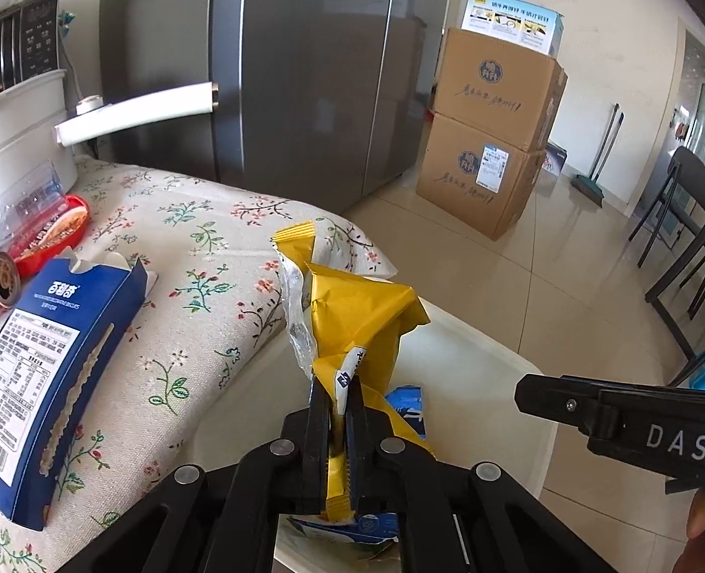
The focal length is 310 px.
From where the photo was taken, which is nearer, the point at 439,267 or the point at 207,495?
the point at 207,495

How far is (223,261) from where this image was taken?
0.651 ft

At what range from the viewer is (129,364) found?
0.131m

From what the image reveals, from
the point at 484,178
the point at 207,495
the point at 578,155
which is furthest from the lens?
the point at 578,155

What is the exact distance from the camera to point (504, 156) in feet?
2.534

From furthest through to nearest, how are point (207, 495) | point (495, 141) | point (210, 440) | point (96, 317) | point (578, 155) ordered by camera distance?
point (578, 155) > point (495, 141) > point (210, 440) > point (96, 317) > point (207, 495)

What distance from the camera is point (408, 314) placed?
0.446 feet

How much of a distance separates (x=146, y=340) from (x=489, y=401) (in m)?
0.298

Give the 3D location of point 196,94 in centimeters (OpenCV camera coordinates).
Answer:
(-16.8, -21.7, 26.1)

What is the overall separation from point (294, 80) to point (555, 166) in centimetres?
223.1

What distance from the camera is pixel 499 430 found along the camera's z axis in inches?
10.35

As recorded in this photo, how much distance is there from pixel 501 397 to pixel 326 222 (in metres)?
0.229

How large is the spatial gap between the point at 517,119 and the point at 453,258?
45.7 cm

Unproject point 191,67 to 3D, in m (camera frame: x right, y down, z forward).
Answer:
(-0.242, -0.348, 0.341)

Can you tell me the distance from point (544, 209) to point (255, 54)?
1.467 m

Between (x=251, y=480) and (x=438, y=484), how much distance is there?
0.044 meters

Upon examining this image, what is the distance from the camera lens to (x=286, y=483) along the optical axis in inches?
2.52

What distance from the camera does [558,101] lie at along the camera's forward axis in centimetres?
71.3

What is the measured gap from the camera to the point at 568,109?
1670mm

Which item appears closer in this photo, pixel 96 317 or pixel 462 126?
pixel 96 317

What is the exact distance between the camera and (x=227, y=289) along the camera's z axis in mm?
179

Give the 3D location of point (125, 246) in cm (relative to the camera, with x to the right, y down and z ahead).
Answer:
(-18.3, -3.6, 20.1)

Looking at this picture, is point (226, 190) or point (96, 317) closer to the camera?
point (96, 317)
